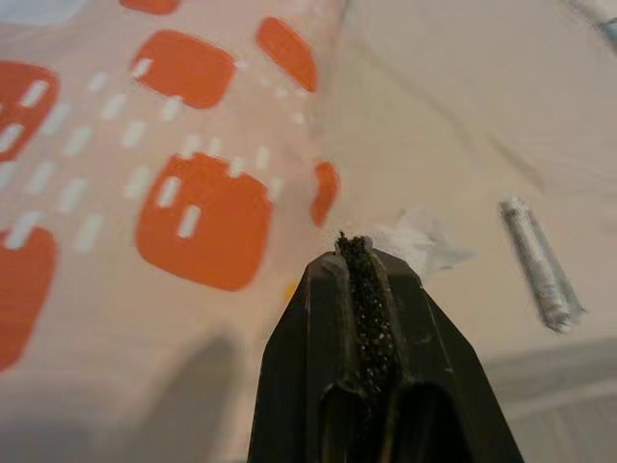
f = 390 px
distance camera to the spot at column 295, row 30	31 cm
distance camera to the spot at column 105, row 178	18 cm
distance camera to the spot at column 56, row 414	14 cm
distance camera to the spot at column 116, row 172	18 cm
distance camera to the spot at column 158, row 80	21 cm
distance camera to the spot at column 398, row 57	54 cm
